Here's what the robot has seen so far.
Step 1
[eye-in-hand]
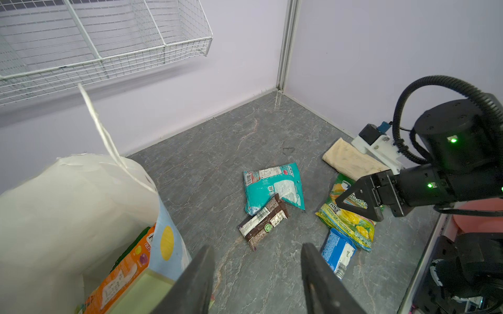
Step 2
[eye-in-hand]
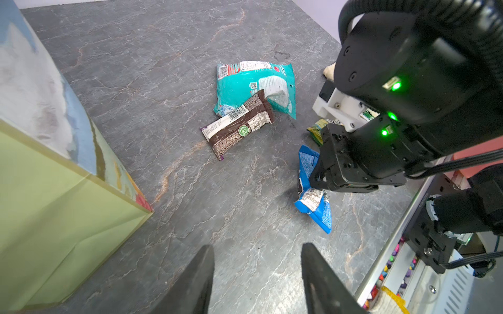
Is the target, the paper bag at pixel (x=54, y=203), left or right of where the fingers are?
left
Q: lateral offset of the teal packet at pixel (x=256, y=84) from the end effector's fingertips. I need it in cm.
right by 0.6 cm
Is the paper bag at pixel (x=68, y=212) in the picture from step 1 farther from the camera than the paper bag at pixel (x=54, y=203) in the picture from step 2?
yes
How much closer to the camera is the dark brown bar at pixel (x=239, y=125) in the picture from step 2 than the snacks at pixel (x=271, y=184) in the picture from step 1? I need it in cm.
18.2 cm
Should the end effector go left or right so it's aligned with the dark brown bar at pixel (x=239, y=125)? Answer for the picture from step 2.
left
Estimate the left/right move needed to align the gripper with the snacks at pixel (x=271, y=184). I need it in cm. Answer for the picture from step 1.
right by 5.0 cm
